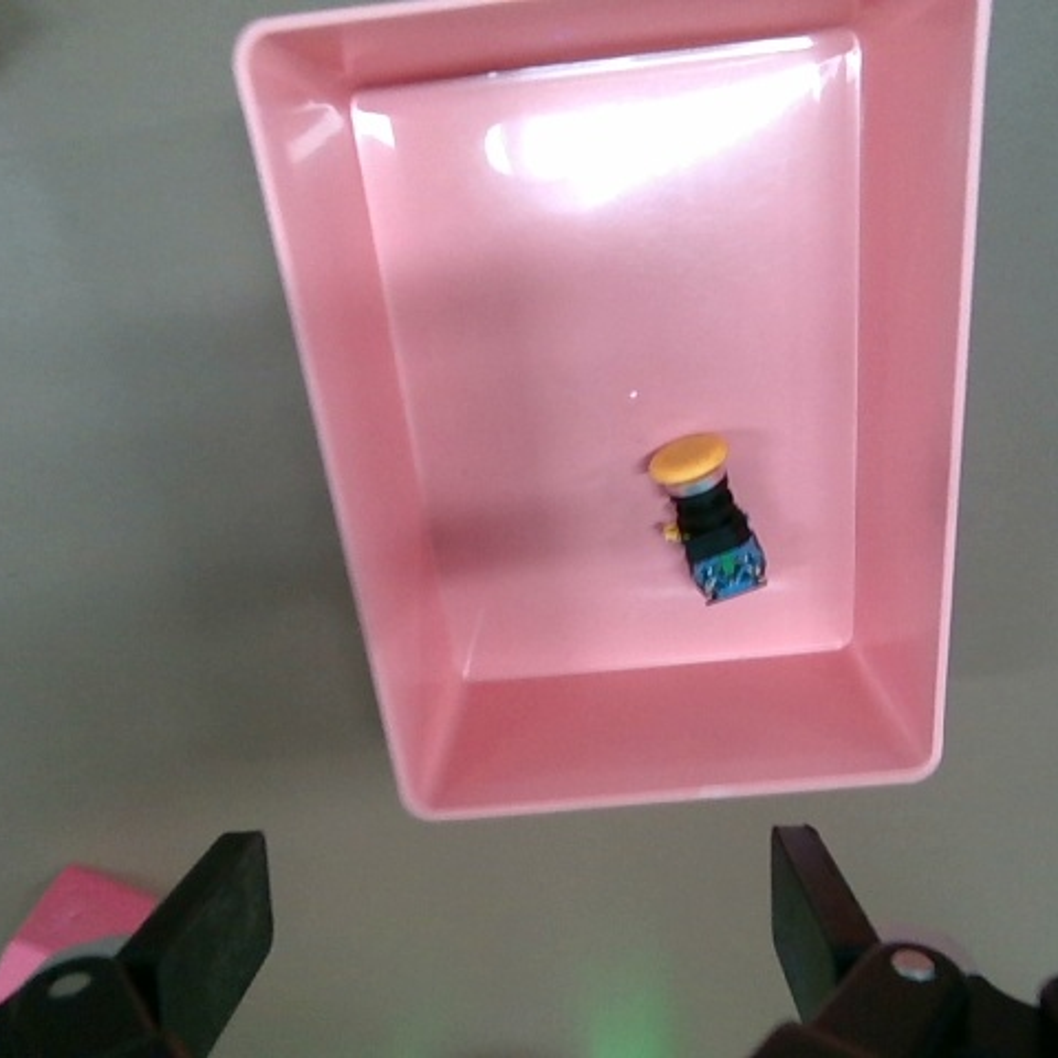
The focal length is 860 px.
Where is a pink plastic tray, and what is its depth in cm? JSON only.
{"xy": [585, 232], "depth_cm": 38.4}
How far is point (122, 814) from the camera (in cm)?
51.6
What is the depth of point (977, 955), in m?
0.557
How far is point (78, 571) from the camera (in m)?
0.453
